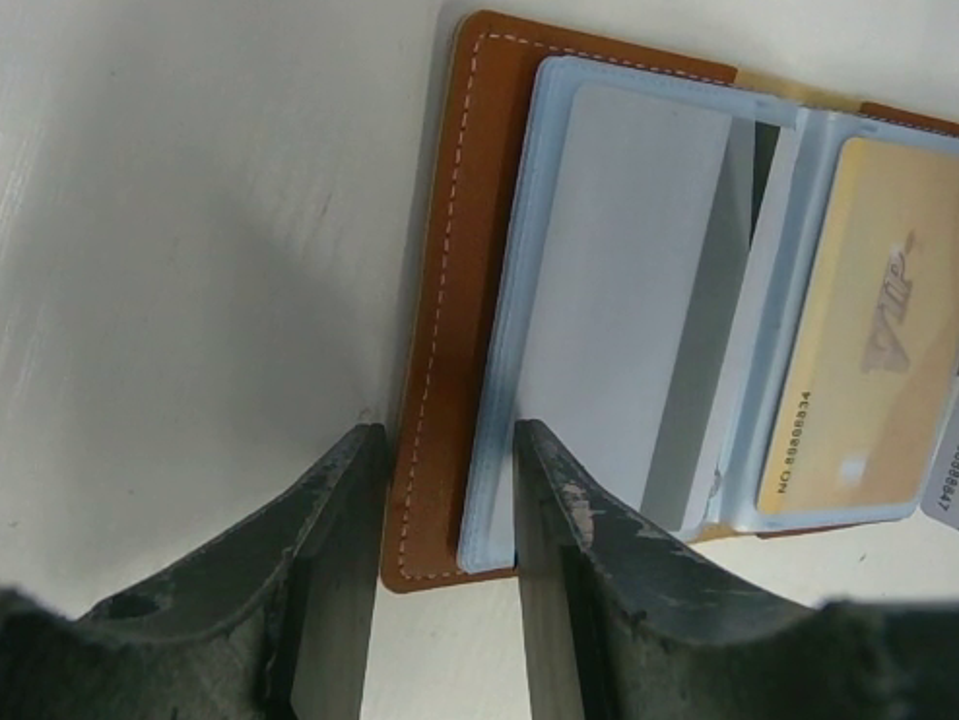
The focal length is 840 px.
Swinging the camera right or left would put the gold card at pixel 915,196 closer to the centre of view. Which is it?
right
Gust hitting the gold card at pixel 915,196 on its centre-facing side: would it move right or left in the photo?
right
